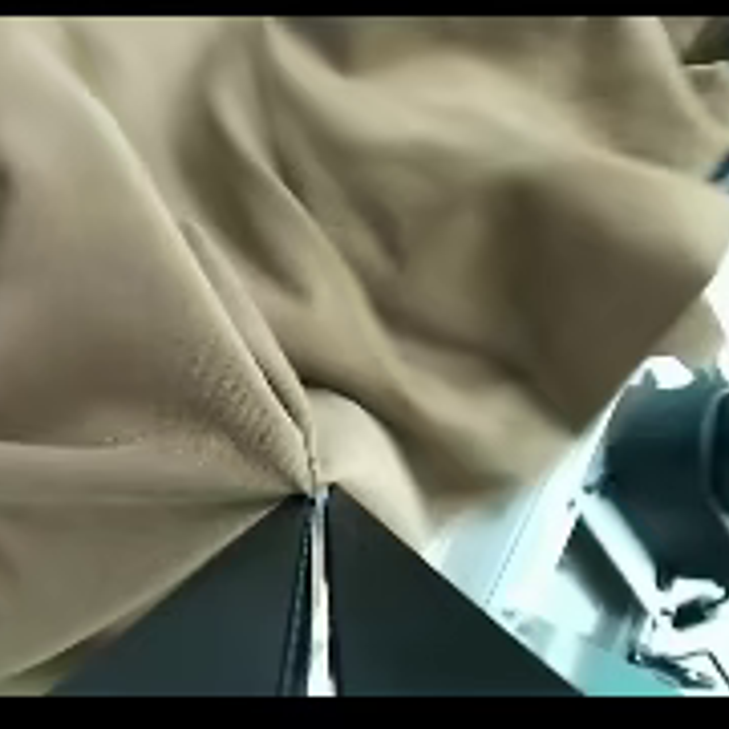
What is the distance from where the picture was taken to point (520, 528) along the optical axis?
0.609 metres

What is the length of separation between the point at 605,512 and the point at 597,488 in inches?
0.73

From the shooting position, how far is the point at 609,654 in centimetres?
62.5

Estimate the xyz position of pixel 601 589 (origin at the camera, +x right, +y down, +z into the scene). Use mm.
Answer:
(157, 150, 654)

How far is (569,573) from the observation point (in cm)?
62.5

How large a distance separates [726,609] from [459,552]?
0.296m

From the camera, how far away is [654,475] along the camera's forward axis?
634 mm

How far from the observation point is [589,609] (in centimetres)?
64.2

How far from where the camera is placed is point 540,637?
0.591m

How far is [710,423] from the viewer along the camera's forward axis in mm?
618

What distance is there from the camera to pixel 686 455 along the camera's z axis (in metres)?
0.616

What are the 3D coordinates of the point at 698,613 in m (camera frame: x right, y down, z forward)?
(0.243, 0.182, 0.722)

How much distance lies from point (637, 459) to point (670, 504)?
0.034 metres

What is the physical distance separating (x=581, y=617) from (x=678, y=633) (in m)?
0.112

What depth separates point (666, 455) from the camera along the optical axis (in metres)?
0.627

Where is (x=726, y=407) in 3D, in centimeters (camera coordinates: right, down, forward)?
(22.8, 2.7, 62.6)
